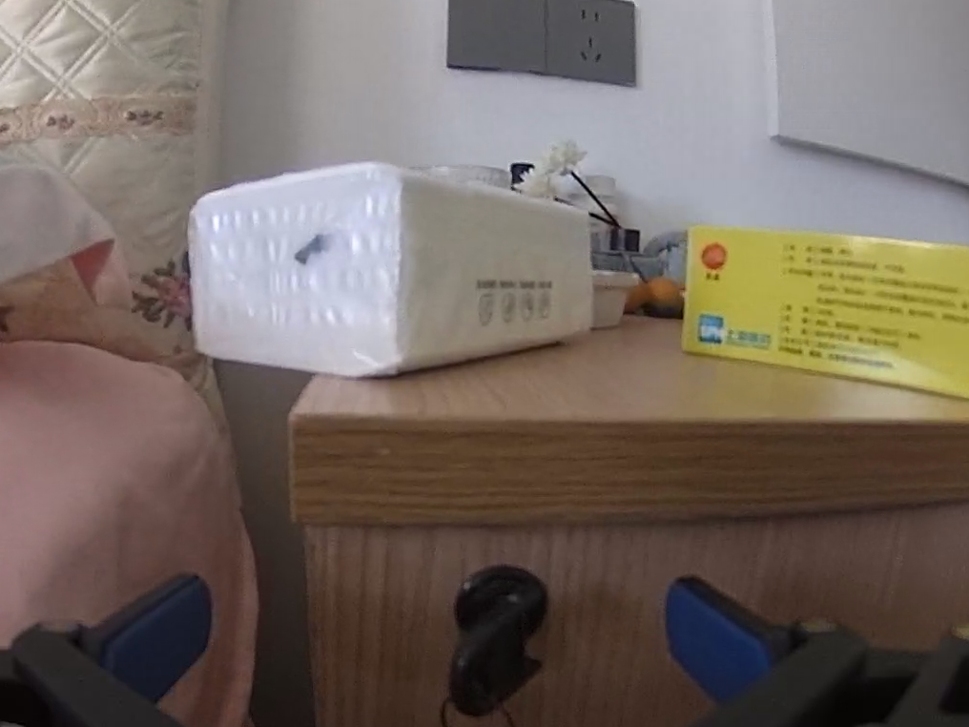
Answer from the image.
Because of the yellow box at column 967, row 322, which side of the frame is the safe lane, right or left?
Left.
Does moving the yellow box at column 967, row 322 to the image centre require increasing its x-coordinate?
No.
